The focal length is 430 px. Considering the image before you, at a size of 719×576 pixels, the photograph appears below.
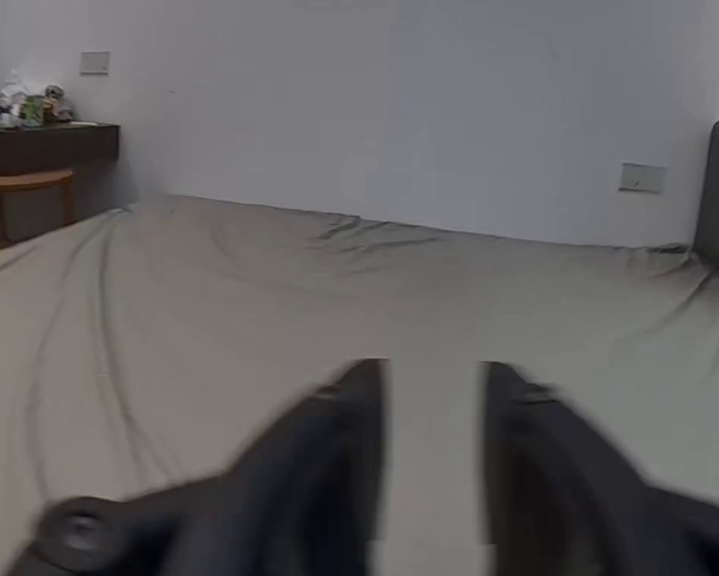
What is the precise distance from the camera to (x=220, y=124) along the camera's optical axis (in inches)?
57.71

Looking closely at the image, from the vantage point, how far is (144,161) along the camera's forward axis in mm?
1579

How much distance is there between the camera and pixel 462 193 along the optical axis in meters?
1.398

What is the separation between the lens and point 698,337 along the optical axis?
71.9 cm

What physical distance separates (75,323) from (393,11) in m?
1.263

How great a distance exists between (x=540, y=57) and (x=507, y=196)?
48.7 centimetres

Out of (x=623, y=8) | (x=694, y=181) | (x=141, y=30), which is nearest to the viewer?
(x=623, y=8)

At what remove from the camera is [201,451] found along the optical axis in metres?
0.472

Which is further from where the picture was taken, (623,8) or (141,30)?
(141,30)

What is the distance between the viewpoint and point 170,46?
139.6cm

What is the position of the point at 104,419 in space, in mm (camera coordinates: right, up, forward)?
(-315, -177, 484)

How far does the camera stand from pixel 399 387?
627mm

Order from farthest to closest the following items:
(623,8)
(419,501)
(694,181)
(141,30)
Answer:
(141,30)
(694,181)
(623,8)
(419,501)

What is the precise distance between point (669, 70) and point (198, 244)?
161.0 cm

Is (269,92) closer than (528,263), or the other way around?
(528,263)

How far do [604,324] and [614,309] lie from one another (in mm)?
88

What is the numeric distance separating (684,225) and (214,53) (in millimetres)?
1855

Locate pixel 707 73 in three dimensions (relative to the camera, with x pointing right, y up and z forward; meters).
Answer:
(1.236, 0.701, 1.060)

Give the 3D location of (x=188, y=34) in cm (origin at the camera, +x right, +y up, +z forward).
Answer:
(-68.1, 88.5, 136.7)

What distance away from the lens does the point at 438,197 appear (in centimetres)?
141.8

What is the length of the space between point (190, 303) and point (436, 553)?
613mm

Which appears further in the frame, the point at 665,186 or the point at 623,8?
the point at 665,186

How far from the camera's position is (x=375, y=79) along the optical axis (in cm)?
131.0
